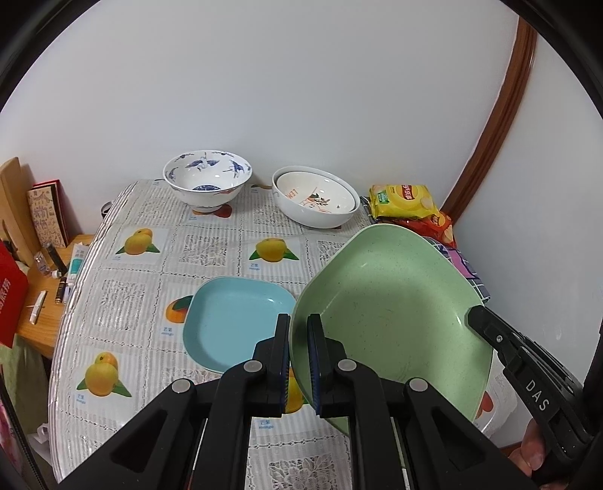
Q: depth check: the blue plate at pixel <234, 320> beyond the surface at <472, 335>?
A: Yes
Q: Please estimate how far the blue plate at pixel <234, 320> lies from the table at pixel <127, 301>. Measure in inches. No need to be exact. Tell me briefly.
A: Around 7 inches.
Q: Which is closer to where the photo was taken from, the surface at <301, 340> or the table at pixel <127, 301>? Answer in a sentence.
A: The surface at <301, 340> is nearer.
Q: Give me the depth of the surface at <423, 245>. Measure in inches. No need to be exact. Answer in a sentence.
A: It's about 6 inches away.
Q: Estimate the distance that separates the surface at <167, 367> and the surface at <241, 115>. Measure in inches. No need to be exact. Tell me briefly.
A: Around 19 inches, point to point.
